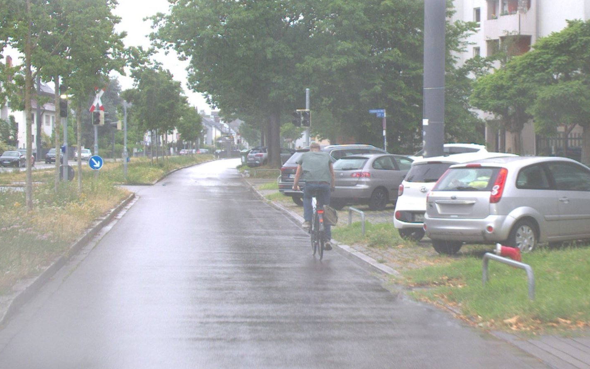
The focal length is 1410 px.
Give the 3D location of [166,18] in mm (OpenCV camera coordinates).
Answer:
(-7266, -9307, 79863)

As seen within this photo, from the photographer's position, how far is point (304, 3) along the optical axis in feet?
241

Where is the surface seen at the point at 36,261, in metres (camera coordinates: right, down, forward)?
(-2.93, 0.86, 16.13)

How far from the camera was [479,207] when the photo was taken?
65.9ft

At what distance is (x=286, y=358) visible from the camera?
10264 millimetres

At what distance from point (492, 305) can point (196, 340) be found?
10.9 ft

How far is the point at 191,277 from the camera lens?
16.5 m

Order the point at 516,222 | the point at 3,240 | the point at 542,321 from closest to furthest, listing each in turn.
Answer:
1. the point at 542,321
2. the point at 3,240
3. the point at 516,222

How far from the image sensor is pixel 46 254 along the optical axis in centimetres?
1687

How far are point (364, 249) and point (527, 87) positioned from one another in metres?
28.1

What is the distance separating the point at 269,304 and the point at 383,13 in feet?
208

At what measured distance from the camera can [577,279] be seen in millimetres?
14980

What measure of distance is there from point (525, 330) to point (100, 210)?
625 inches

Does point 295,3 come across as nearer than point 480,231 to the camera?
No

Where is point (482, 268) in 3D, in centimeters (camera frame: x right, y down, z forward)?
(229, 102, 1722)

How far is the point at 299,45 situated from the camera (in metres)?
74.0

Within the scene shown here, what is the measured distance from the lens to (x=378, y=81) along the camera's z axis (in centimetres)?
7737

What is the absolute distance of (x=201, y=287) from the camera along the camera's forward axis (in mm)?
15533

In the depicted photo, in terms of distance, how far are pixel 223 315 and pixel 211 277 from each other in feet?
11.1

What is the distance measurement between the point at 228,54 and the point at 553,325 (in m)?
68.1

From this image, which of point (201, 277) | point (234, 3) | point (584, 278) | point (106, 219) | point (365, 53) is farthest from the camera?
point (234, 3)

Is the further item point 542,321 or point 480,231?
point 480,231
